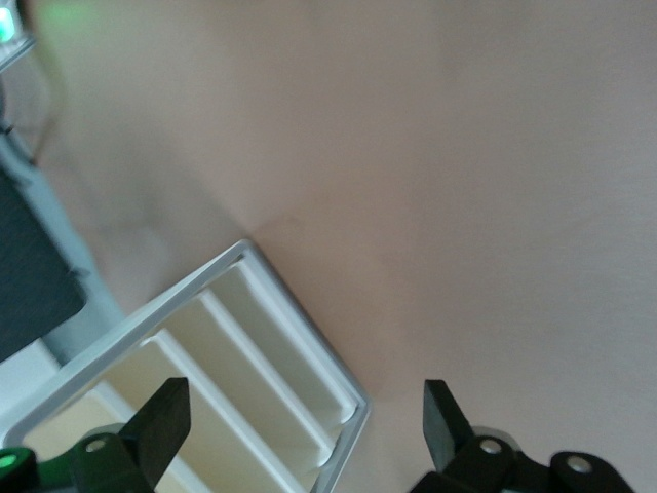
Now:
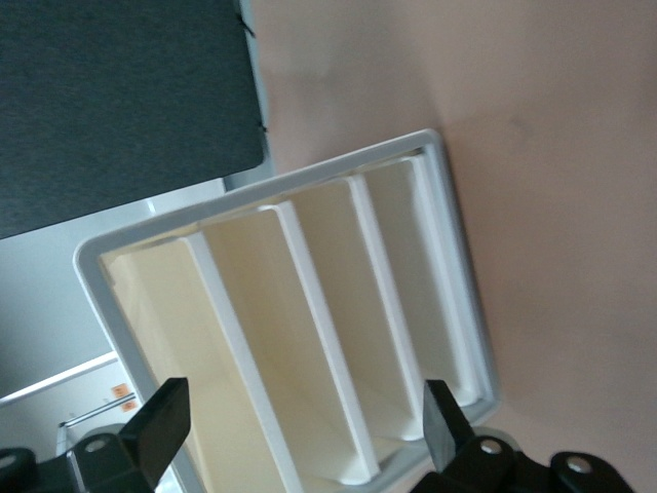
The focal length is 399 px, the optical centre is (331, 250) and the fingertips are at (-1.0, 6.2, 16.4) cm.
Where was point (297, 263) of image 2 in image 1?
[187, 371]
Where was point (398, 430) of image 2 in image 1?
[313, 461]
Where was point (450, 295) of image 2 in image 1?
[304, 345]
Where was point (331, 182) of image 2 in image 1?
[187, 302]
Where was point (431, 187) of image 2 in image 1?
[260, 278]
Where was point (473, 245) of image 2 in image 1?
[305, 305]
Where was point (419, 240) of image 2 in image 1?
[267, 317]
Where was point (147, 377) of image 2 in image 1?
out of view
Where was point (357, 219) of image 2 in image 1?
[217, 320]
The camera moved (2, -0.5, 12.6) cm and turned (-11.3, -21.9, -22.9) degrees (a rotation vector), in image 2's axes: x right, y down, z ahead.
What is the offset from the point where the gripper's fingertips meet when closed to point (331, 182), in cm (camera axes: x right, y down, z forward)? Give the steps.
Same point in image 1: (187, 302)
Lens distortion: small
Without the rotation = (187, 302) rotated by (11.3, 21.9, 22.9) degrees = (349, 196)
Shift in x = 349 − 331 = 18 px
Pixels from centre = 349 − 331 = 18 px
Depth = (focal length × move right − pixels from centre × move ahead) ÷ shift = (399 × 2 − 18 × 12.6) ÷ 18 = (798 − 226.8) ÷ 18 = 571.2 ÷ 18 = 31.7 cm
Right of the camera = (x − centre x) × depth ÷ focal length = (331 − 331) × 31.7 ÷ 399 = 0.0 cm
Down from the camera = (y − centre y) × depth ÷ focal length = (182 − 250) × 31.7 ÷ 399 = -5.4 cm
From the fingertips = (right, down, depth) − fingertips = (0.0, -5.4, 31.7) − (-1.0, 6.2, 16.4) = (1.0, -11.6, 15.3) cm
Would closing now pinch that exact spot? no
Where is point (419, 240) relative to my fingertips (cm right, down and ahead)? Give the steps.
Same point in image 1: (267, 317)
Lens distortion: small
Without the rotation = (267, 317) rotated by (11.3, 21.9, 22.9) degrees = (412, 239)
Shift in x = 412 − 419 = -7 px, too small to triangulate
Estimated depth ≈ 38.5 cm
Right of the camera = (x − centre x) × depth ÷ focal length = (419 − 331) × 38.5 ÷ 399 = 8.5 cm
Down from the camera = (y − centre y) × depth ÷ focal length = (240 − 250) × 38.5 ÷ 399 = -1.0 cm
From the fingertips = (right, down, depth) − fingertips = (8.5, -1.0, 38.5) − (-1.0, 6.2, 16.4) = (9.5, -7.2, 22.1) cm
Would closing now pinch that exact spot? no
